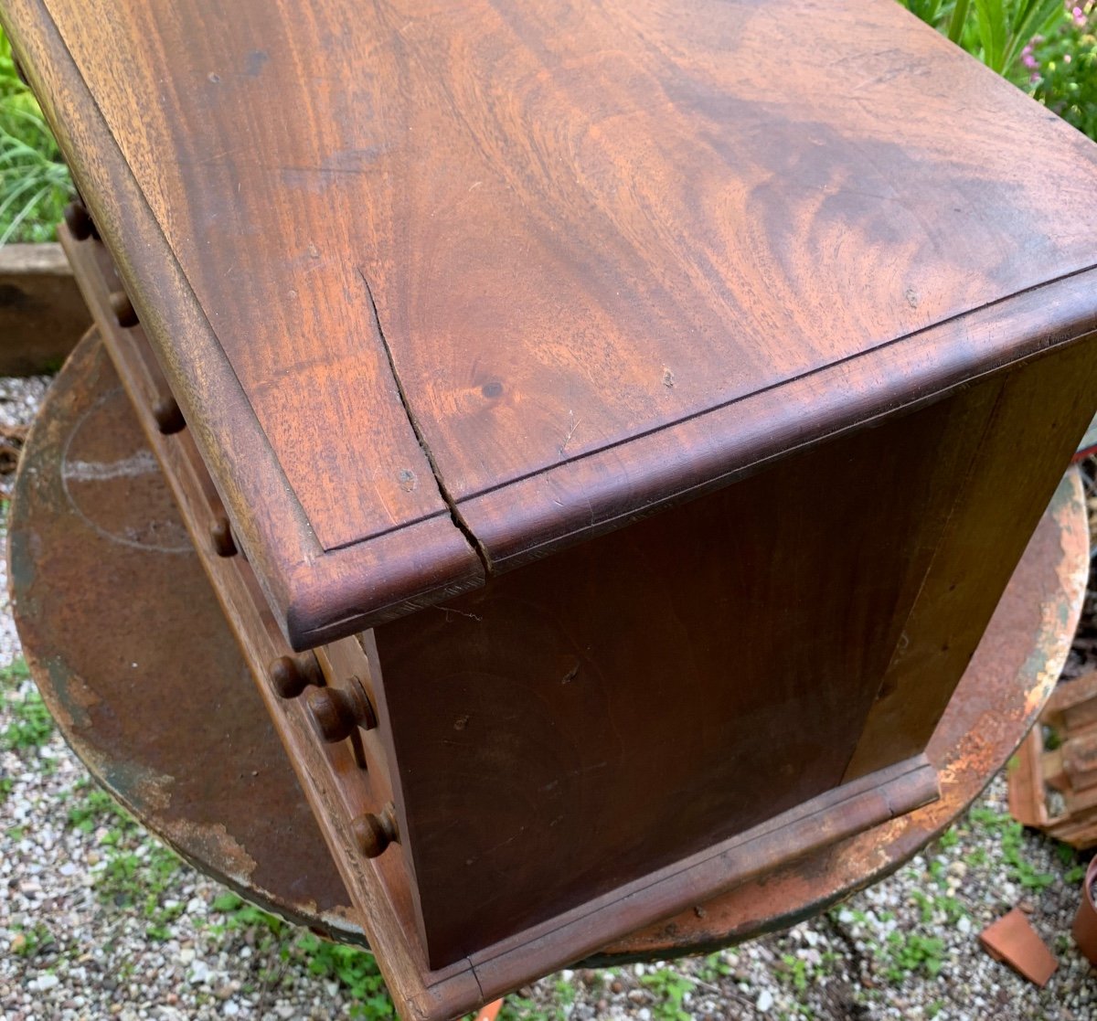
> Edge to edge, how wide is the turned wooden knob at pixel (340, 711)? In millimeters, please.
Approx. 22mm.
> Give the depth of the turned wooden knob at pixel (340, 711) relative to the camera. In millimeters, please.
Approx. 711mm.
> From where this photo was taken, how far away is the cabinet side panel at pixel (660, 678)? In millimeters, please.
Approx. 705mm.
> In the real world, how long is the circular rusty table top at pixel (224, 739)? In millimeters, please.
Approx. 564mm.
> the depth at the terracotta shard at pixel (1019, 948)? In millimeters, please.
Approx. 1130mm.
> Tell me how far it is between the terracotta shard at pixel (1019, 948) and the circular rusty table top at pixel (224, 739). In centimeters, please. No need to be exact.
Approx. 58cm.
